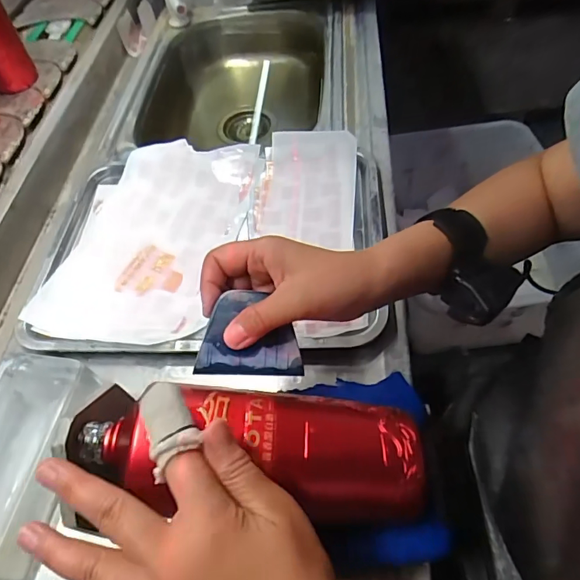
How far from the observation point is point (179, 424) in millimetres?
254

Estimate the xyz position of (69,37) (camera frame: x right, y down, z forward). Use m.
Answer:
(-0.417, -0.478, 0.853)

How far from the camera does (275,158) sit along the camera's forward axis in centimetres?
59.2

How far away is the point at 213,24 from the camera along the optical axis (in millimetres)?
896

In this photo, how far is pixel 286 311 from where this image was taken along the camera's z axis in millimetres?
310

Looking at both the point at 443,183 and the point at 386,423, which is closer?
the point at 386,423

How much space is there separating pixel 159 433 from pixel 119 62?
32.59 inches

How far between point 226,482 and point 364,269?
167mm

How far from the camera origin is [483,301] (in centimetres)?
34.2

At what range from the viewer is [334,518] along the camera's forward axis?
0.294 metres

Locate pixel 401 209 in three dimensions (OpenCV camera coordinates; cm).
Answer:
(34.3, -24.7, 142.2)

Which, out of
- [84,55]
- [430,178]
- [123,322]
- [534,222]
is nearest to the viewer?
[534,222]

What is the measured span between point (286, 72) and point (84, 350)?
649 millimetres

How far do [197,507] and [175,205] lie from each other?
42.5 cm

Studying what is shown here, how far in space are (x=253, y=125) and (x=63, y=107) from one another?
29.7 cm

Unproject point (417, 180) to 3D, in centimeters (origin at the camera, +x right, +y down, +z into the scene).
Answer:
(37.1, -31.9, 134.4)

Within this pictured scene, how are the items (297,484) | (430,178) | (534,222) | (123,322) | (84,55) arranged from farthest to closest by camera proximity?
(430,178) → (84,55) → (123,322) → (534,222) → (297,484)

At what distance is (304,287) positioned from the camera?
31.2 centimetres

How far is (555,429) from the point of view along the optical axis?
0.284 m

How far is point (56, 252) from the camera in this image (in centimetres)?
53.8

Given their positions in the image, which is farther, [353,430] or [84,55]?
[84,55]

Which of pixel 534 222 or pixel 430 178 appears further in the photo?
pixel 430 178

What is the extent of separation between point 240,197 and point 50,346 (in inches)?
10.97
